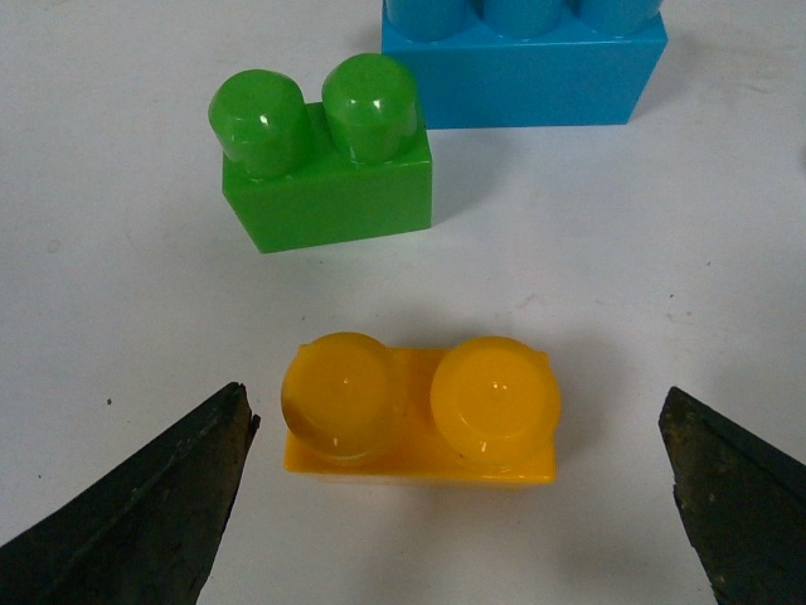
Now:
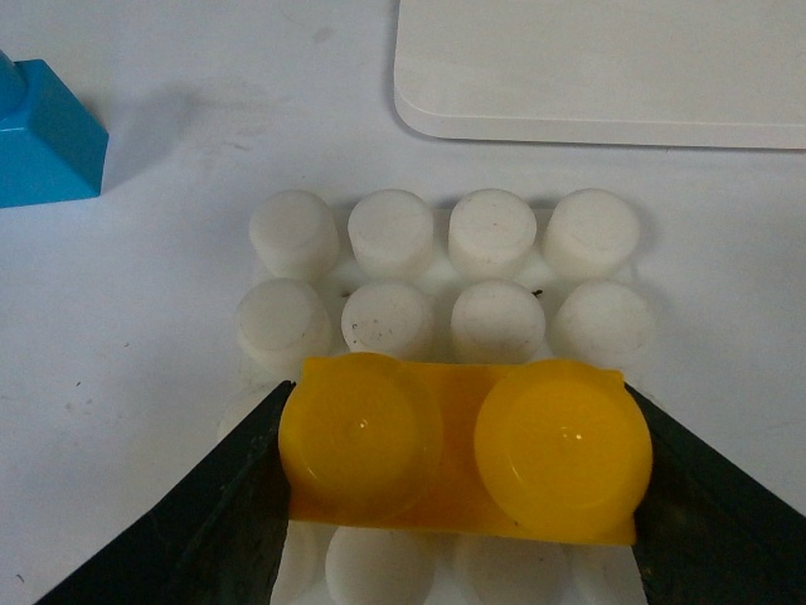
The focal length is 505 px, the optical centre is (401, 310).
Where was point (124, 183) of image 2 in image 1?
[648, 114]
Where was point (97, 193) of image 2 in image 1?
[625, 121]
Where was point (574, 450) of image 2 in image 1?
moved
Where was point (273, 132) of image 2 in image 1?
[788, 79]
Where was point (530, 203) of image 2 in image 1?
out of view
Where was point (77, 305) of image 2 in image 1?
[644, 222]
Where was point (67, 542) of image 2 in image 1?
hidden
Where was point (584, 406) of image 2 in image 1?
moved
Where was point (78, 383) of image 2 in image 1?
[671, 295]
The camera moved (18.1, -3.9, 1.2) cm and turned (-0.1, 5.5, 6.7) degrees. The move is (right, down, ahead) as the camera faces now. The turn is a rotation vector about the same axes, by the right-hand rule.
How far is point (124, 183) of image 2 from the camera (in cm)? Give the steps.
In image 1: (648, 114)
Lens distortion: small
Without the rotation = (648, 114) rotated by (0.1, -5.5, -6.7) degrees = (567, 97)
Shift in x = 567 - 124 = 443 px
Pixels from centre = 567 - 401 = 166 px
Depth = (focal length * move right - pixels from centre * move ahead) / shift = (505 * 18.1 - 166 * 1.2) / 443 = (9140.5 - 199.2) / 443 = 8941.3 / 443 = 20.2 cm
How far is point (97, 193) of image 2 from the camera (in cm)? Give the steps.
In image 1: (625, 121)
Lens distortion: small
Without the rotation = (625, 121) rotated by (0.1, -5.5, -6.7) degrees = (547, 105)
Shift in x = 547 - 97 = 450 px
Pixels from centre = 547 - 401 = 146 px
Depth = (focal length * move right - pixels from centre * move ahead) / shift = (505 * 18.1 - 146 * 1.2) / 450 = (9140.5 - 175.2) / 450 = 8965.3 / 450 = 19.9 cm
